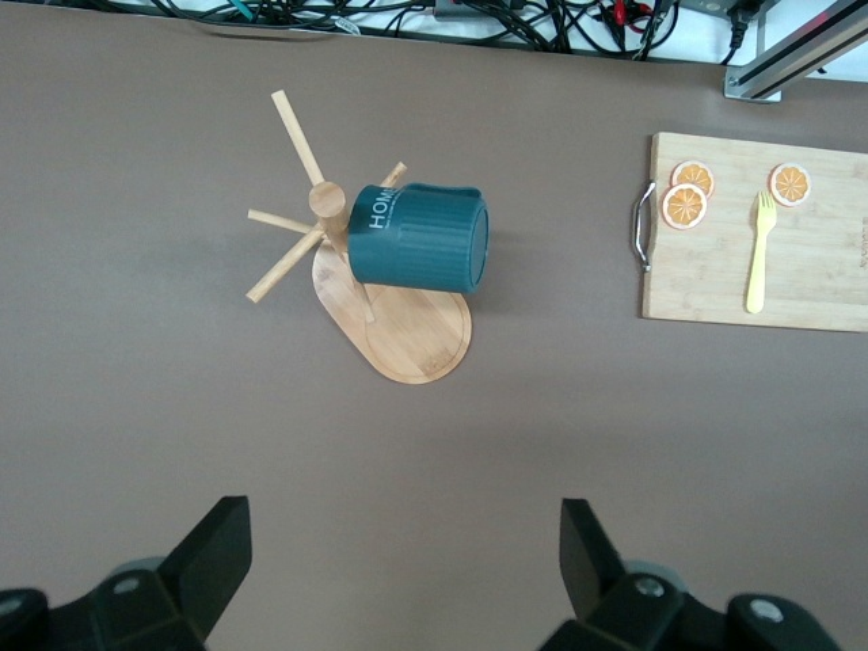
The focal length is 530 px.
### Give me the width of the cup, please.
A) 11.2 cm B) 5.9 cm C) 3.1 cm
A)

